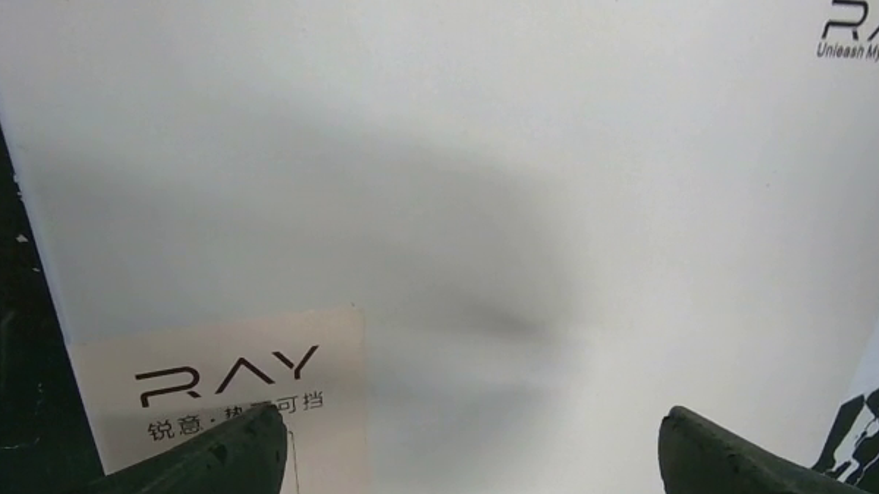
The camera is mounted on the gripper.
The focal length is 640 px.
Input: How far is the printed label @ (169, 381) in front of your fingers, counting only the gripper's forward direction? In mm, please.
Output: That'd be 8 mm.
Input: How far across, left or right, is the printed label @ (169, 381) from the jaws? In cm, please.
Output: Should be 7.2 cm to the left.
